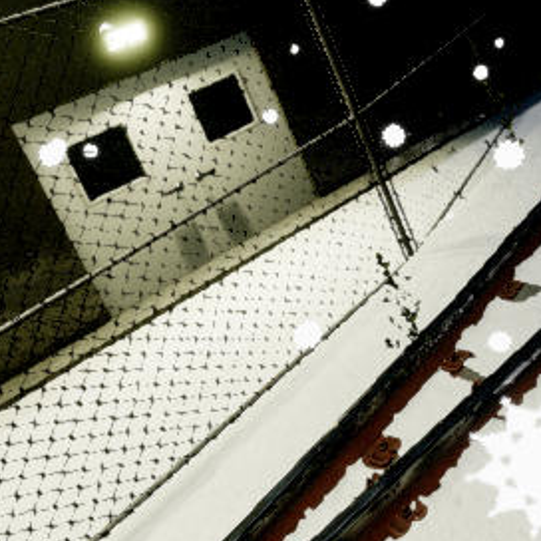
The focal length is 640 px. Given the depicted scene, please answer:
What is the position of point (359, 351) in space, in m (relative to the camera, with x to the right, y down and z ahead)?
(0.64, 0.53, 4.65)

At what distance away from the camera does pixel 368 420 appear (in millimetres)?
3752

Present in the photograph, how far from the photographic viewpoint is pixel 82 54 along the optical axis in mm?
7182

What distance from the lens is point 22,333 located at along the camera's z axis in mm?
7582

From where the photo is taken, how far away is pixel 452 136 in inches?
345

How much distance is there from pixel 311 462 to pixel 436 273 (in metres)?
2.09

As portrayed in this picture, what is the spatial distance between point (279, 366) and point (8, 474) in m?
2.37

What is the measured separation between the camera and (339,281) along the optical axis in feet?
20.6

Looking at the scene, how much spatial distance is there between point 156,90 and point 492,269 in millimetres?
4934

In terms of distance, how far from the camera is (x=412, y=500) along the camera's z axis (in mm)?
3236

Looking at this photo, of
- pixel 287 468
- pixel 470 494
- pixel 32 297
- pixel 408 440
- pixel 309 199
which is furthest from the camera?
pixel 309 199

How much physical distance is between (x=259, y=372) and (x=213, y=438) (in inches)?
32.3

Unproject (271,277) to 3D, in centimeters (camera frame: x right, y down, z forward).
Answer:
(4, 2, 714)

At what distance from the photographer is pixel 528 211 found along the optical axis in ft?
16.9

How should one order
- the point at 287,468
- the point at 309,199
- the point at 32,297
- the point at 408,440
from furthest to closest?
the point at 309,199 > the point at 32,297 > the point at 287,468 > the point at 408,440

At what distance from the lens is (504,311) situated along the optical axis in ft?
13.5

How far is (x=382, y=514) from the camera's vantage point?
126 inches

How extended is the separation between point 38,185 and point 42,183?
99mm

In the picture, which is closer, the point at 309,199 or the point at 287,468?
the point at 287,468

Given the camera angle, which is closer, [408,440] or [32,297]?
[408,440]

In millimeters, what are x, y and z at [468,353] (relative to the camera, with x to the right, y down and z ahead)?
(1203, 471, 3902)

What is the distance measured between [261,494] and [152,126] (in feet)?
16.7
